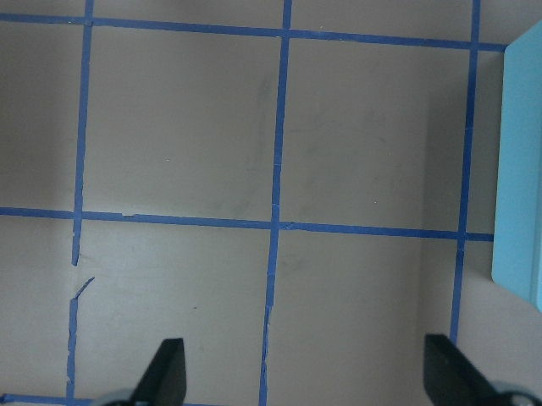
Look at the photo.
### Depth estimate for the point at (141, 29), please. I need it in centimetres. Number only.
48

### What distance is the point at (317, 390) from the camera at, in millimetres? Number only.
504

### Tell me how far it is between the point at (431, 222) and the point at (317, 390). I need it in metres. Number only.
0.26

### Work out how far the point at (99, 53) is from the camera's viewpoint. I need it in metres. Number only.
0.48

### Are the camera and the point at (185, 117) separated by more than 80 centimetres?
No

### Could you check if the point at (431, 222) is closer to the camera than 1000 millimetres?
Yes

